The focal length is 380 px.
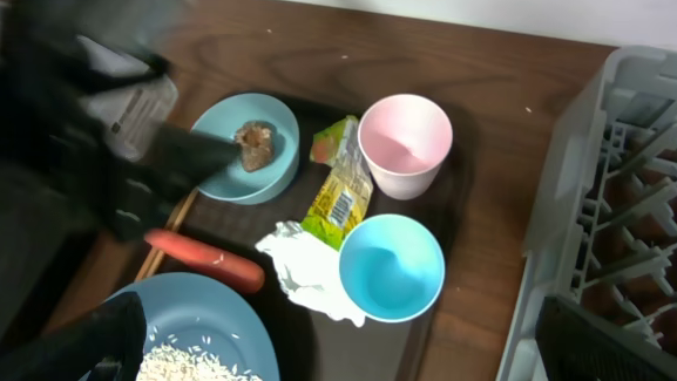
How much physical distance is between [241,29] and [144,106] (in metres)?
0.170

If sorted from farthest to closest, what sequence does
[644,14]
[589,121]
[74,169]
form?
1. [644,14]
2. [589,121]
3. [74,169]

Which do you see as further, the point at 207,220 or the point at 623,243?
the point at 207,220

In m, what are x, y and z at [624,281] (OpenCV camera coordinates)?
(0.237, 0.076, 0.308)

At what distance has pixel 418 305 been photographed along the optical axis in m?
0.273

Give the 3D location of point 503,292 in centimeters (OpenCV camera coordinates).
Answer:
(14.5, 9.0, 33.1)

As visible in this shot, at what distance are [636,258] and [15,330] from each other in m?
0.557

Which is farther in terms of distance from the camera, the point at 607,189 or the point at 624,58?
the point at 607,189

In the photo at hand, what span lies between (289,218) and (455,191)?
168 mm

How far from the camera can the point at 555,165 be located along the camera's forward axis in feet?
1.093

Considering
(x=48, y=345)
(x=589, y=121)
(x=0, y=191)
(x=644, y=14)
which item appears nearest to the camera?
(x=48, y=345)

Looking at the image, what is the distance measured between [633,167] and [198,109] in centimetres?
45.7

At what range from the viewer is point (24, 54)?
0.170 metres

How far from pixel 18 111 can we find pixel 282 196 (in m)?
0.250

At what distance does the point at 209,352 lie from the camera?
0.345 metres

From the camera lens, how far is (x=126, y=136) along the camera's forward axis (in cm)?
40.8

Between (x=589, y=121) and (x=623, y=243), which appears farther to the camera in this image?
(x=623, y=243)

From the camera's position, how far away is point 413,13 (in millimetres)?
463

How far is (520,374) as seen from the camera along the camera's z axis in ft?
0.822

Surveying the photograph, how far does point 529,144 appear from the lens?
38.0 centimetres

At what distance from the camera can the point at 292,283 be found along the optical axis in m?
0.341

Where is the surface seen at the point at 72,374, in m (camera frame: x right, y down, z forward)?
(-0.049, 0.034, 0.071)

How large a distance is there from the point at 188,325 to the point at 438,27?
0.427m
